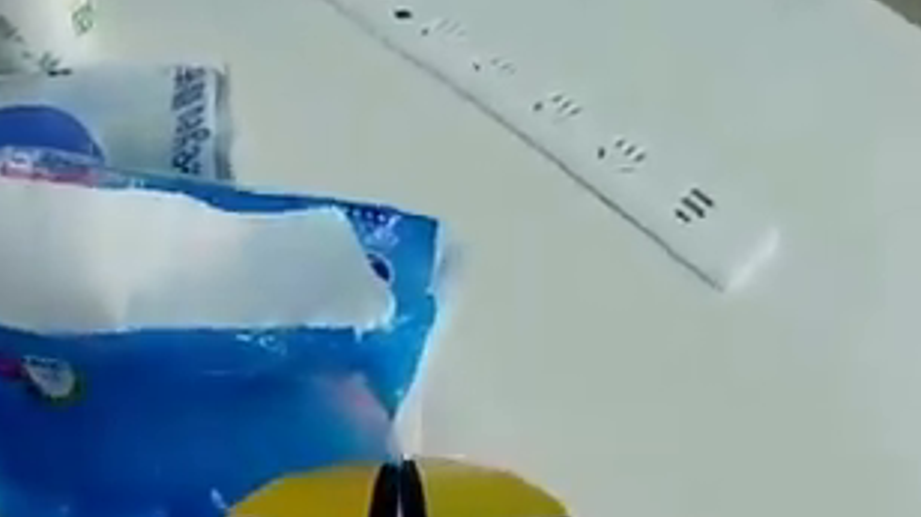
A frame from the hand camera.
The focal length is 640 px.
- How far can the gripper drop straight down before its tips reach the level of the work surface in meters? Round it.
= 0.06
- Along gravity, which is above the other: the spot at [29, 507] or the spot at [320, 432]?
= spot at [320, 432]
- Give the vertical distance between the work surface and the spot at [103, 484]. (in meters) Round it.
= 0.03
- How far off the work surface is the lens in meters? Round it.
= 0.18
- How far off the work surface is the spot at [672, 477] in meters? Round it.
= 0.00
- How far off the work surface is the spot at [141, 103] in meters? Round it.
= 0.02
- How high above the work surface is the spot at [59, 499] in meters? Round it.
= 0.03
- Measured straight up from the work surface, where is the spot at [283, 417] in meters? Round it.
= 0.06
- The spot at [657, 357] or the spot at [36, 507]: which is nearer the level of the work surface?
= spot at [657, 357]
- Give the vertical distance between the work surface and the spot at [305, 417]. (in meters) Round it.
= 0.06
